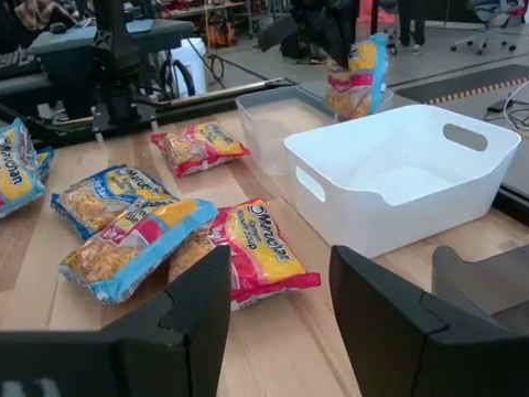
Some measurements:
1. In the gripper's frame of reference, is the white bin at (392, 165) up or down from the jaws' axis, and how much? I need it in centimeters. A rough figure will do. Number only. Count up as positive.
-6
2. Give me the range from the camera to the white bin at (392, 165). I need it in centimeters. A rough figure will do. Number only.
46
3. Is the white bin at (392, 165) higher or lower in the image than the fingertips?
higher
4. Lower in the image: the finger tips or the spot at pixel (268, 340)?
the spot at pixel (268, 340)
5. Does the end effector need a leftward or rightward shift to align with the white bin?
right
